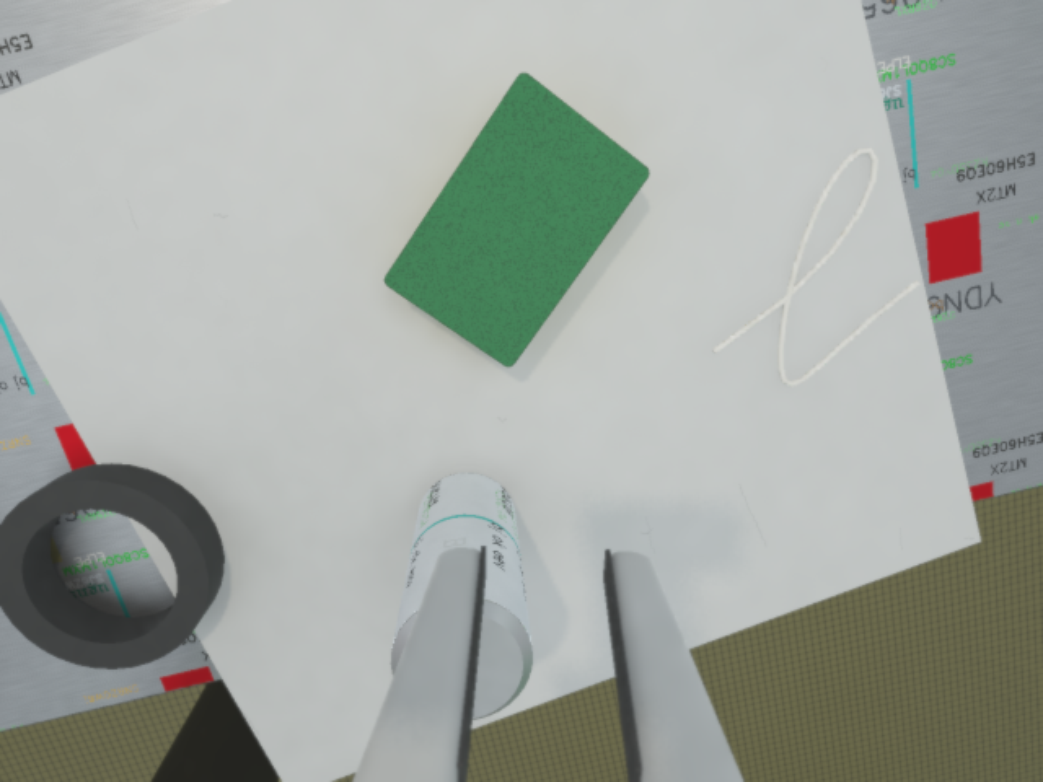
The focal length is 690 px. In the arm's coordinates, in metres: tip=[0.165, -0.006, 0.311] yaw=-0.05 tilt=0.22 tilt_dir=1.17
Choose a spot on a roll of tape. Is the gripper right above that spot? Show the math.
Roll of tape: at (77, 621)
Where the gripper would land: (497, 316)
Error right in the picture ≈ -0.222 m
Error up in the picture ≈ -0.170 m
Picture right, in the arm's axes = (cos(yaw), sin(yaw)) = (cos(-0.05), sin(-0.05)) = (0.999, -0.050)
Picture up, in the arm's axes = (-sin(yaw), cos(yaw)) = (0.050, 0.999)
Move = error right × picture right + error up × picture up = -0.222 × (0.999, -0.050) + (-0.170) × (0.050, 0.999) = (-0.230, -0.159) m
New position = tip + move = (0.165, -0.006) + (-0.230, -0.159) = (-0.065, -0.165) m
Length of the move = √((-0.230)² + (-0.159)²) = 0.280 m
Lined up (within 0.02 m)? 0.280 ≥ 0.02, so no
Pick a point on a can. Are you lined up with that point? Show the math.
Can: at (506, 623)
Where the gripper would land: (497, 316)
Error right in the picture ≈ 0.002 m
Error up in the picture ≈ -0.099 m
Picture right, in the arm's axes = (cos(yaw), sin(yaw)) = (cos(-0.05), sin(-0.05)) = (0.999, -0.050)
Picture up, in the arm's axes = (-sin(yaw), cos(yaw)) = (0.050, 0.999)
Move = error right × picture right + error up × picture up = 0.002 × (0.999, -0.050) + (-0.099) × (0.050, 0.999) = (-0.003, -0.099) m
New position = tip + move = (0.165, -0.006) + (-0.003, -0.099) = (0.162, -0.105) m
Length of the move = √((-0.003)² + (-0.099)²) = 0.099 m
Lined up (within 0.02 m)? 0.099 ≥ 0.02, so no
